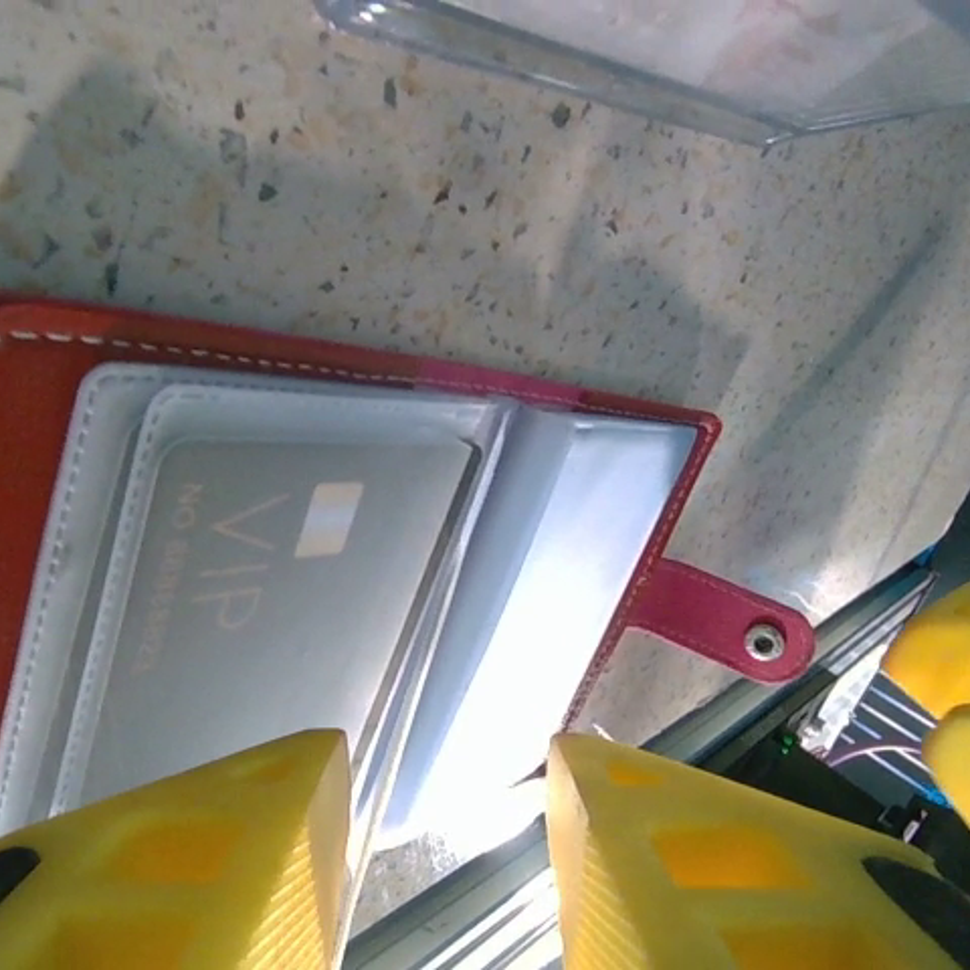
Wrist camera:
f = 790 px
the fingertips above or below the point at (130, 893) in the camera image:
above
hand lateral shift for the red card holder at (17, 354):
1.5 in left
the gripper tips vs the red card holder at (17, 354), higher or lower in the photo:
lower
